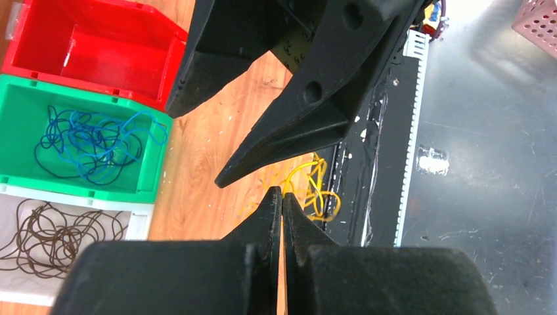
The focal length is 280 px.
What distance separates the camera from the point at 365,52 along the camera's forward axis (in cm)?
9.0

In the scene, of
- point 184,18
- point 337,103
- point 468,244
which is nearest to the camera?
point 337,103

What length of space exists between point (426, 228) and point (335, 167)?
182 millimetres

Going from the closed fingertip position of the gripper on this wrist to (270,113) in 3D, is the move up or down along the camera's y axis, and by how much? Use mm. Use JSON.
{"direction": "up", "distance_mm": 40}

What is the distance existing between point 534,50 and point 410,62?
26.3 centimetres

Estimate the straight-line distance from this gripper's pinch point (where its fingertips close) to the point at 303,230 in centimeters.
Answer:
5.9

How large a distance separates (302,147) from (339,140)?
0.078ft

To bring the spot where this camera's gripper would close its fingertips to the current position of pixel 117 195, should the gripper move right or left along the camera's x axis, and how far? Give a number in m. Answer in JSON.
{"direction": "left", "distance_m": 0.195}

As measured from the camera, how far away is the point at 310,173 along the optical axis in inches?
17.49

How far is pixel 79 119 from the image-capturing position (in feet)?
1.242

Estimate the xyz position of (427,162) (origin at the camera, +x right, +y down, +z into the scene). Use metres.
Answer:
(0.241, 0.003, 0.473)

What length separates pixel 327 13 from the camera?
0.094 metres

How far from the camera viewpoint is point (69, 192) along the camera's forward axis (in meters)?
0.315

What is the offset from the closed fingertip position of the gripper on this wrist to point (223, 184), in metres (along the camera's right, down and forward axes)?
(-0.032, -0.005, 0.006)

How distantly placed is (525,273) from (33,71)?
2.566 feet

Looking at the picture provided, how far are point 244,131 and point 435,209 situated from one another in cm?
33.7

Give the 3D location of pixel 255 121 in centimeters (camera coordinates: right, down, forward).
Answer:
(-4.3, -6.0, 43.6)

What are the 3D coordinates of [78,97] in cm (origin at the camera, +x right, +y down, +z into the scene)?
(-23.9, -7.4, 32.7)

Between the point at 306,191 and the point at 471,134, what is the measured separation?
31.2cm

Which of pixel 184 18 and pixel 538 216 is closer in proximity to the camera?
pixel 184 18

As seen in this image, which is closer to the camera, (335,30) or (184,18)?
(335,30)

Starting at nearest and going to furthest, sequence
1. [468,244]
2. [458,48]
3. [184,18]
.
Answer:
[184,18] < [468,244] < [458,48]

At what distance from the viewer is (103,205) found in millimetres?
322

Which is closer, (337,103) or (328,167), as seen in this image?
(337,103)

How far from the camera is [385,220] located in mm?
453

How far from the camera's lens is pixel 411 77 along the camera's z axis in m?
0.481

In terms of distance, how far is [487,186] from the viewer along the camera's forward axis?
48.7cm
